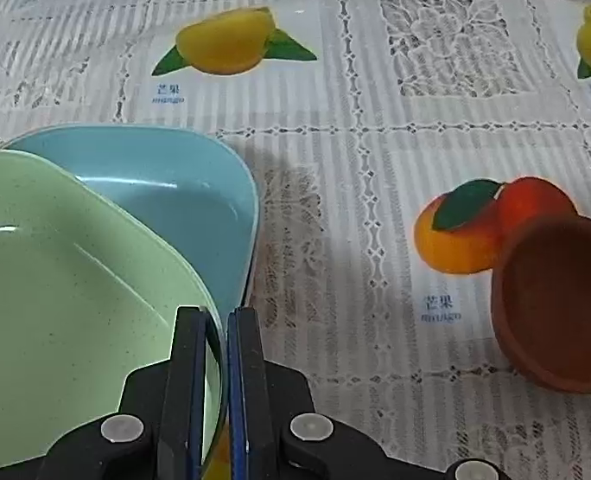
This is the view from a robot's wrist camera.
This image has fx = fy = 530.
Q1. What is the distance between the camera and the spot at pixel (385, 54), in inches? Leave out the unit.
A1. 11.1

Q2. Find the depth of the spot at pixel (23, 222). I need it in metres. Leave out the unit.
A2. 0.163

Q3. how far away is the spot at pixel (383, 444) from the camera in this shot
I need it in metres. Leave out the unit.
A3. 0.183

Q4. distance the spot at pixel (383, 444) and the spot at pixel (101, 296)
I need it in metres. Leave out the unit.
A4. 0.112

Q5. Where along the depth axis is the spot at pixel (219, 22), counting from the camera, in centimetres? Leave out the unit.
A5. 28.9

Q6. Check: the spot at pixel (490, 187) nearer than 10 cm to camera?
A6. nope

